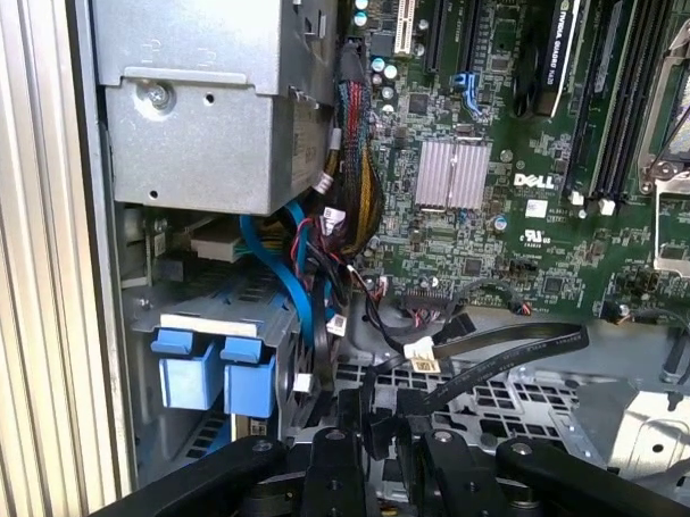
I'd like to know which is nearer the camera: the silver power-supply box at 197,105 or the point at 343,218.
The silver power-supply box at 197,105.
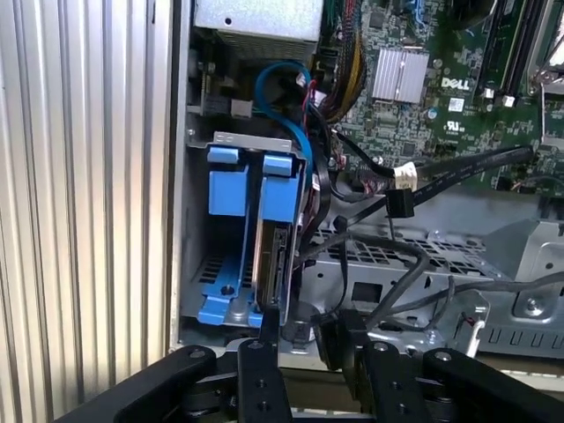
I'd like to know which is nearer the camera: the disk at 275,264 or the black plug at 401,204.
The black plug.
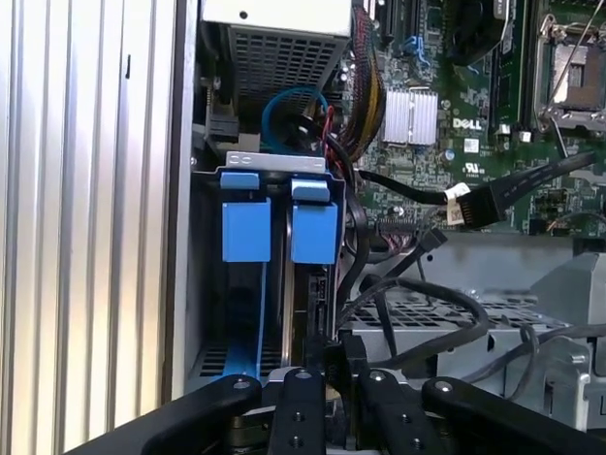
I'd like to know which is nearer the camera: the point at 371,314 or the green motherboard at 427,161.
The point at 371,314.
